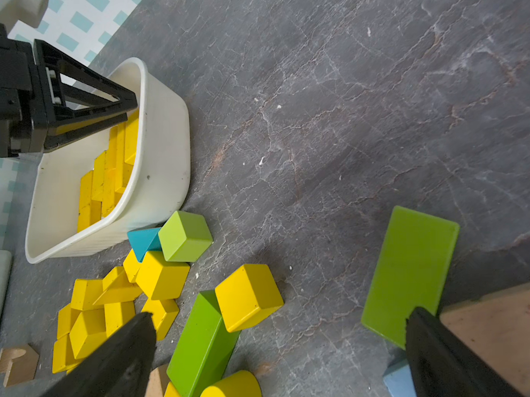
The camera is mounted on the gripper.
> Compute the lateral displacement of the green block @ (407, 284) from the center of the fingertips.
2.4 inches to the right, more or less.
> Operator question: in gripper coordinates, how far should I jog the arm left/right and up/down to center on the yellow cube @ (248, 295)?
Aligning the claw with the yellow cube @ (248, 295) in the end effector's frame takes 0.8 inches to the left and 1.8 inches down.
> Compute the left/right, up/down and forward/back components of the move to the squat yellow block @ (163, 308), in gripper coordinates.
It's 4.0 inches to the left, 4.1 inches down and 3.8 inches forward in the gripper's frame.
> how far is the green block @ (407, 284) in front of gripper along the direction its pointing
Still 1.0 inches.
